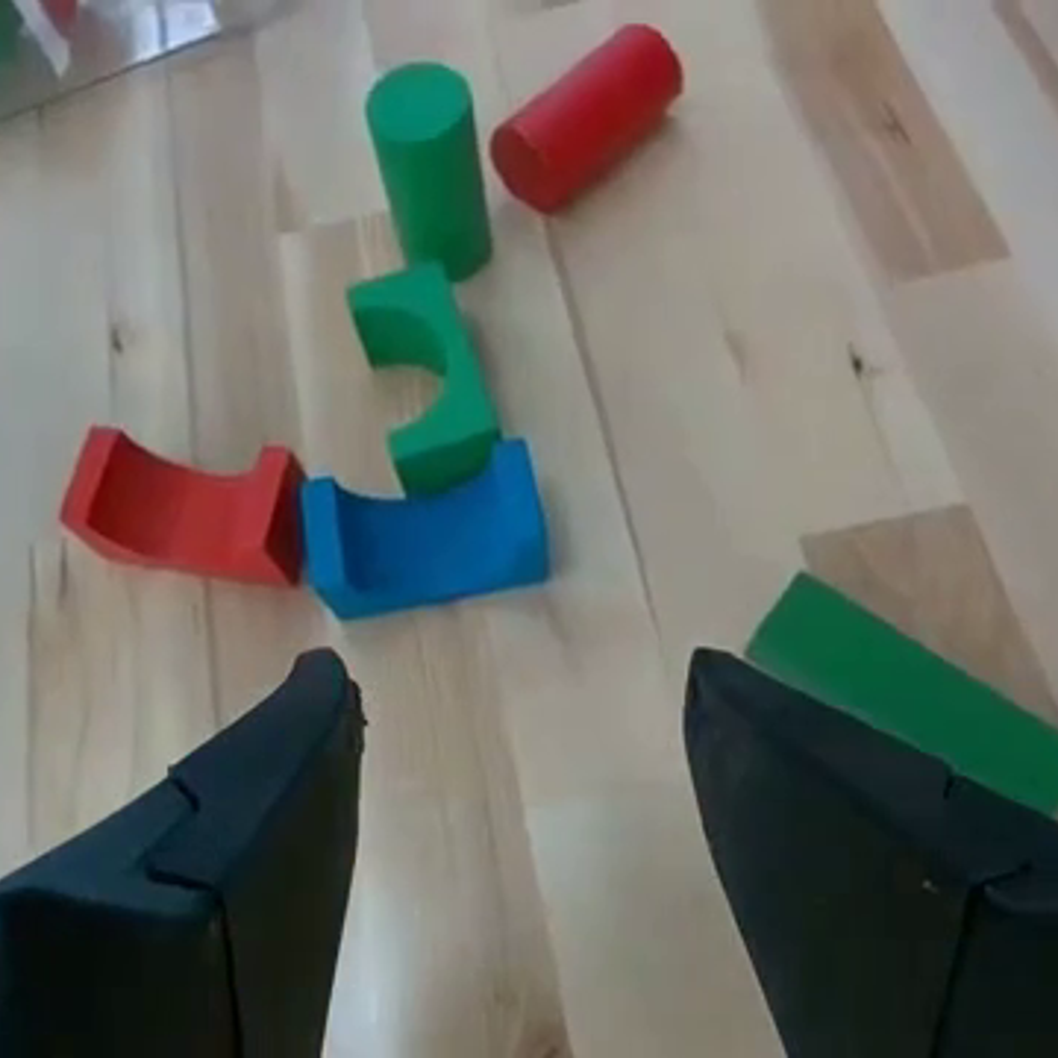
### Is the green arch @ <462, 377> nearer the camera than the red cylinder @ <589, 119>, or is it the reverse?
The green arch.

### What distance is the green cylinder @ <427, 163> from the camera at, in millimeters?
261mm.

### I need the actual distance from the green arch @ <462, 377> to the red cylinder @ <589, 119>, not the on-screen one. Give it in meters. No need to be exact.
0.10m.

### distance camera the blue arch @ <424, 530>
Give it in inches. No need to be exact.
10in.

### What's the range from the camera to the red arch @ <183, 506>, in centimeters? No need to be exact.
28cm.

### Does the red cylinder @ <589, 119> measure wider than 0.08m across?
No.

